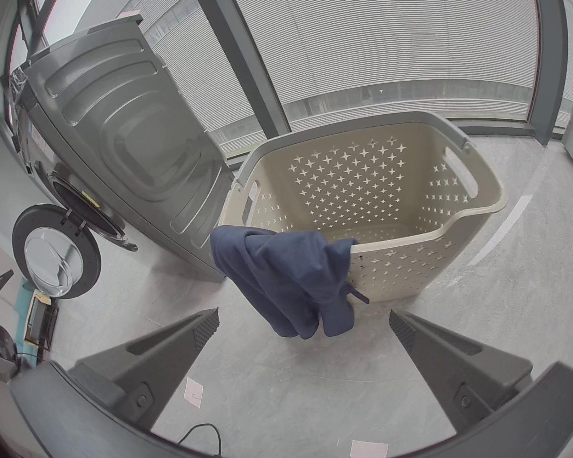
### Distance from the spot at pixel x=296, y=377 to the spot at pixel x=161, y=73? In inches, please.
35 inches.

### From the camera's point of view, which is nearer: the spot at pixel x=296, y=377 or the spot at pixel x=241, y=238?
The spot at pixel x=241, y=238.

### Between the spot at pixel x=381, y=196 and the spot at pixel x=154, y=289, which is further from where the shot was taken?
The spot at pixel x=154, y=289.

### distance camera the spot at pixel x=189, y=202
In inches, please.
20 inches.

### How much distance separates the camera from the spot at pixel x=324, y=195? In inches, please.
18 inches.

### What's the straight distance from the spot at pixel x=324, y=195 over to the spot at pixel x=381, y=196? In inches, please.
6 inches.

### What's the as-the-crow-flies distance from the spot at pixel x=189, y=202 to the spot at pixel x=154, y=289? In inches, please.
23 inches.

